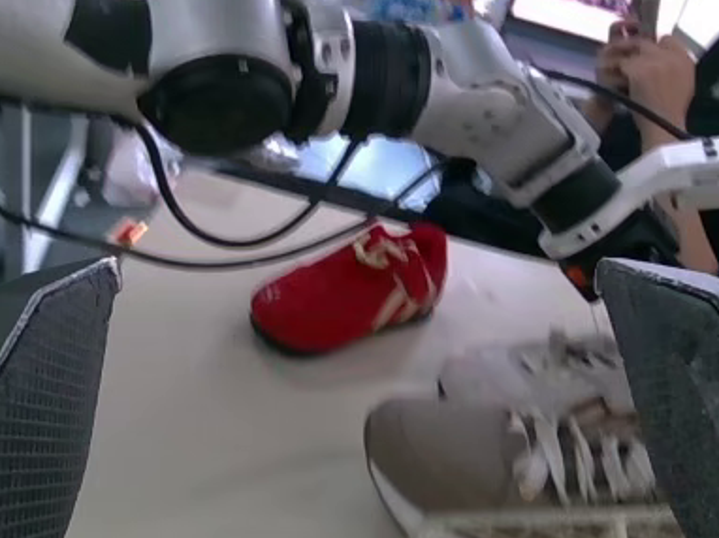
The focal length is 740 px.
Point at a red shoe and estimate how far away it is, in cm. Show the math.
Location: (379, 283)
Edges: (339, 250), (368, 335)
Size in the image = √((368 - 339)² + (335 - 250)²) = 90 px
True size ≈ 6.7 cm
Distance = focal length × true size / size in the image = 740 × 6.7 / 90 = 55.1 cm
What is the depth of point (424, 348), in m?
0.547
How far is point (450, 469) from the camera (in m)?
0.367
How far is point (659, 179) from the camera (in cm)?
38.0
